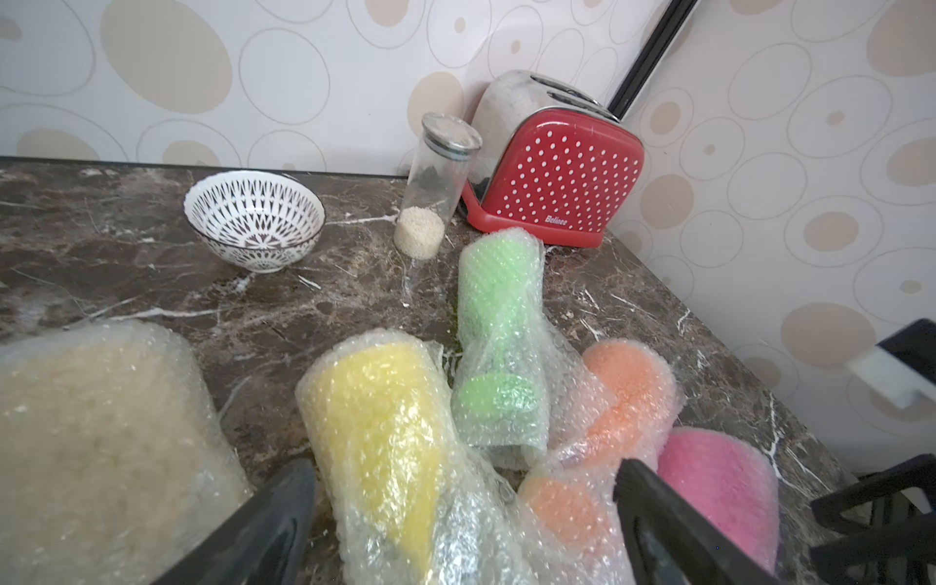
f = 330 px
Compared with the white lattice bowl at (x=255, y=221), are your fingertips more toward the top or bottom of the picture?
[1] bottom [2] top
1
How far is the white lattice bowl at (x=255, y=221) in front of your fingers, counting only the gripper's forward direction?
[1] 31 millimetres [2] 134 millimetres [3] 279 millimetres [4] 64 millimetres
3
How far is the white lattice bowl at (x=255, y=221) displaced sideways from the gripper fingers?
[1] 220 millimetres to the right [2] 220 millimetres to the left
2
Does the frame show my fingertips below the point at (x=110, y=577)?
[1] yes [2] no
2
